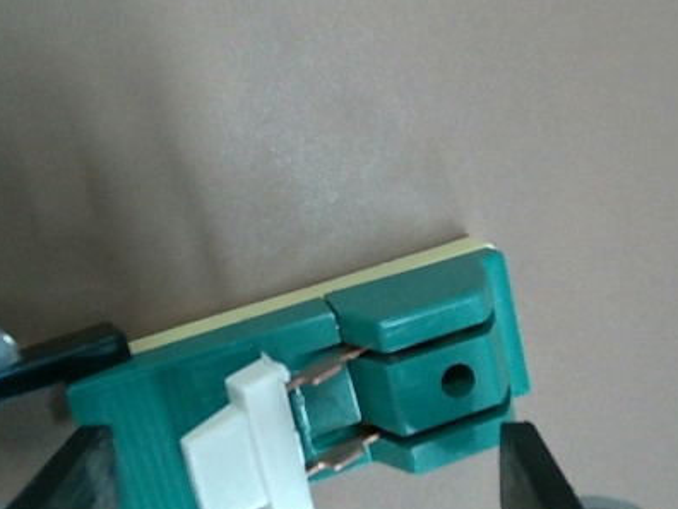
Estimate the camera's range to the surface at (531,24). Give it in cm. about 20.2 cm
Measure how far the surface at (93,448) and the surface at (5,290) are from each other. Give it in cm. about 6.0 cm
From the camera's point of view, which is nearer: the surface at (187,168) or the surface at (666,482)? the surface at (187,168)
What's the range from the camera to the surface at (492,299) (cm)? about 17.2 cm
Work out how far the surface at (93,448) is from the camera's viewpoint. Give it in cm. about 14.4 cm
